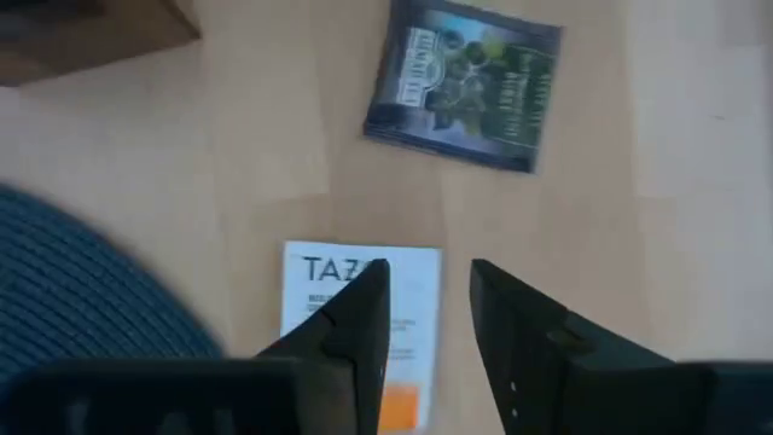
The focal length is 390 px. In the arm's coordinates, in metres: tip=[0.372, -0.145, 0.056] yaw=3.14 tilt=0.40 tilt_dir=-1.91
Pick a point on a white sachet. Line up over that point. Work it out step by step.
White sachet: at (414, 317)
Where the gripper would land: (390, 262)
Error right in the picture ≈ 0.011 m
Error up in the picture ≈ -0.024 m
Picture right, in the arm's axes = (cos(yaw), sin(yaw)) = (cos(3.14), sin(3.14)) = (-1.000, 0.002)
Picture up, in the arm's axes = (-sin(yaw), cos(yaw)) = (-0.002, -1.000)
Move = error right × picture right + error up × picture up = 0.011 × (-1.000, 0.002) + (-0.024) × (-0.002, -1.000) = (-0.011, 0.024) m
Target = tip + move = (0.372, -0.145) + (-0.011, 0.024) = (0.361, -0.121) m
Length of the move = √((-0.011)² + 0.024²) = 0.026 m
Lined up before moving (within 0.02 m)? 0.026 ≥ 0.02, so no
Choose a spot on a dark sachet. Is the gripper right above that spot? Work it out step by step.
Dark sachet: at (465, 83)
Where the gripper would land: (390, 262)
Error right in the picture ≈ 0.031 m
Error up in the picture ≈ 0.077 m
Picture right, in the arm's axes = (cos(yaw), sin(yaw)) = (cos(3.14), sin(3.14)) = (-1.000, 0.002)
Picture up, in the arm's axes = (-sin(yaw), cos(yaw)) = (-0.002, -1.000)
Move = error right × picture right + error up × picture up = 0.031 × (-1.000, 0.002) + 0.077 × (-0.002, -1.000) = (-0.031, -0.077) m
Target = tip + move = (0.372, -0.145) + (-0.031, -0.077) = (0.341, -0.222) m
Length of the move = √((-0.031)² + (-0.077)²) = 0.083 m
Lined up (within 0.02 m)? 0.083 ≥ 0.02, so no
